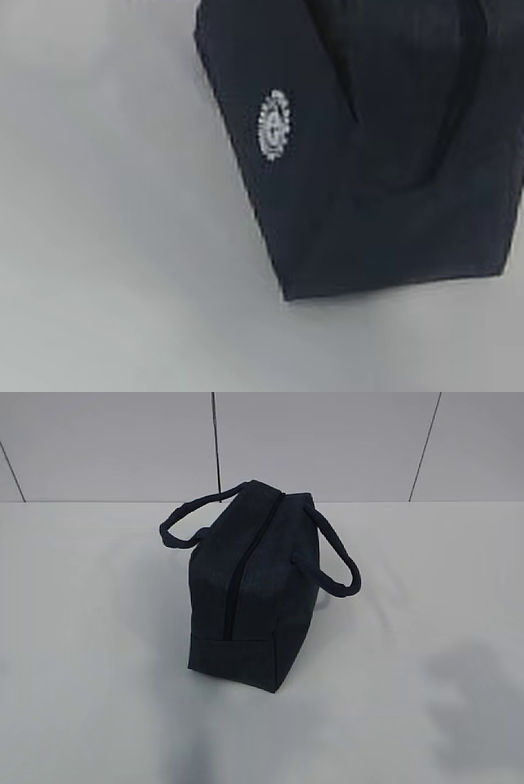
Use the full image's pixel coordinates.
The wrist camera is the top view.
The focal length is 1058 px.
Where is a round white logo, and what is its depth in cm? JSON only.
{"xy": [272, 123], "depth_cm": 52.2}
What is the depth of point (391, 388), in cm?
51.2
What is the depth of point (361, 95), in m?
0.436
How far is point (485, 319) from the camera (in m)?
0.535
